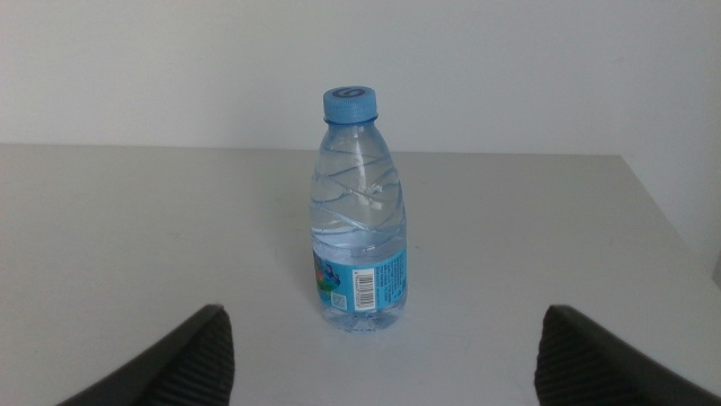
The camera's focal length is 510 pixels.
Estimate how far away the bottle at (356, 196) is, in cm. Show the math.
Physical span ≈ 16.5 cm
Edge pixels: (352, 86), (363, 330)
Span in the image = √((363 - 352)² + (330 - 86)²) = 244 px
Depth = focal length × physical span / span in the image = 510 × 16.5 / 244 = 34.5 cm
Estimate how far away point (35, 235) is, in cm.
50.3
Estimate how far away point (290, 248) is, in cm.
46.4
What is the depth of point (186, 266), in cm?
44.3
